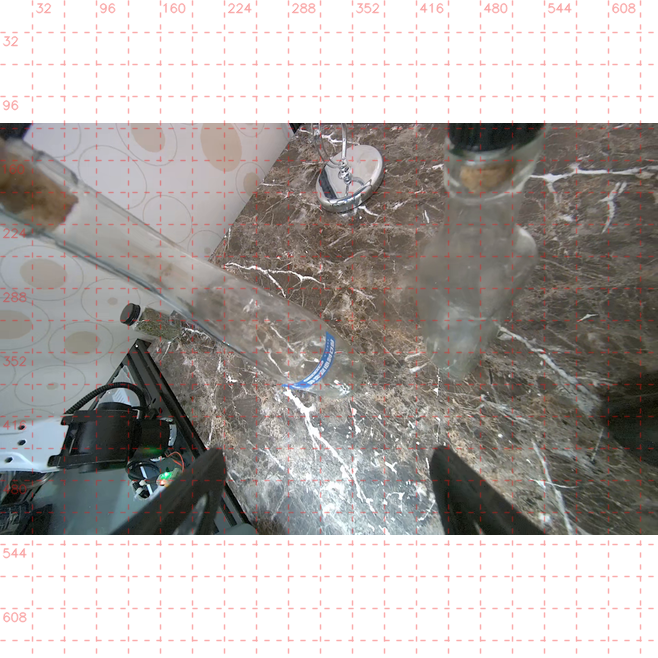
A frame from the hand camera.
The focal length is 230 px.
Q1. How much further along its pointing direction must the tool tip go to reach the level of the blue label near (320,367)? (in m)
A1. 0.106 meters

